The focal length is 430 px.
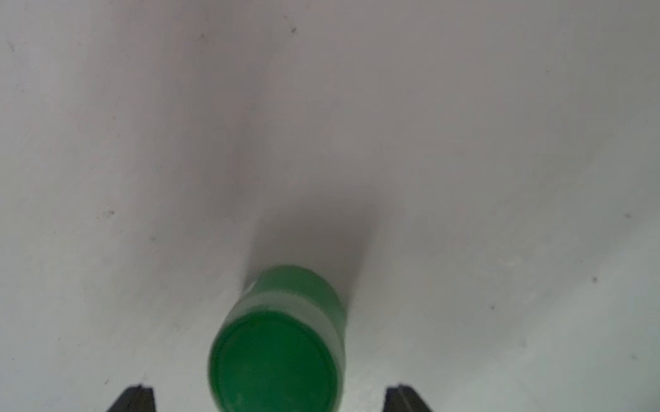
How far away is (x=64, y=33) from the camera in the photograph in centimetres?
12.6

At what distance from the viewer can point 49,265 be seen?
0.455ft

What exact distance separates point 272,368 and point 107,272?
0.236 feet

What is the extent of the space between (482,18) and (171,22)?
0.299 ft

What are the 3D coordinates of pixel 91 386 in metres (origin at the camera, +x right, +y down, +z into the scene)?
(-0.085, 0.059, 0.145)

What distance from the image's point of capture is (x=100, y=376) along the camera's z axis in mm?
144

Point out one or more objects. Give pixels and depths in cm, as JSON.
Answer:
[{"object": "green paint can", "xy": [273, 367], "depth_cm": 10.4}]

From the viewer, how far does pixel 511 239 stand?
0.13 m

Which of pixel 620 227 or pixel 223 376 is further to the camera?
pixel 620 227

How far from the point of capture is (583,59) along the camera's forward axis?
12.2cm

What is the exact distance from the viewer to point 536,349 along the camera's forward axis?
5.30 inches

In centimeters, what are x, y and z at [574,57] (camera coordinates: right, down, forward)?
(6.3, -3.7, 12.2)

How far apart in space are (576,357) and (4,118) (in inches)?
7.56

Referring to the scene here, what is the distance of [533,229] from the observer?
0.424 ft

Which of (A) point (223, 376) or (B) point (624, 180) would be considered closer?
(A) point (223, 376)

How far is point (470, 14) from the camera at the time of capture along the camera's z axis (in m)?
0.12

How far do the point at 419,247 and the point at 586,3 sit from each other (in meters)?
0.07
